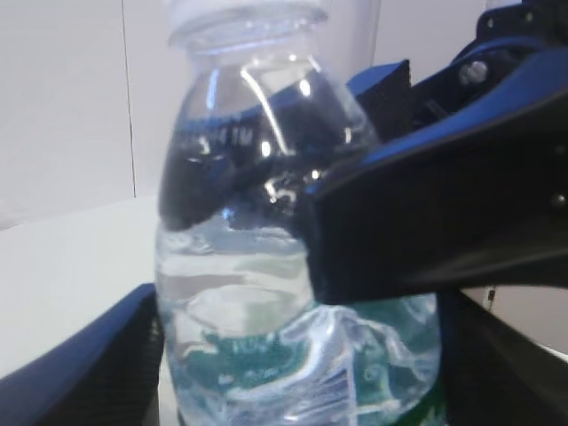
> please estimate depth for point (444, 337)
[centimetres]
~10.4 cm
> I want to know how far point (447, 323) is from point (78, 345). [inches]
~3.1 in
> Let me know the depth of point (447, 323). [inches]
~4.0 in
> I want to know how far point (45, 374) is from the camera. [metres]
~0.076 m
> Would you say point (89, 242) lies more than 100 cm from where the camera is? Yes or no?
No
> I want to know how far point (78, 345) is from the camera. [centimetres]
~8.6 cm
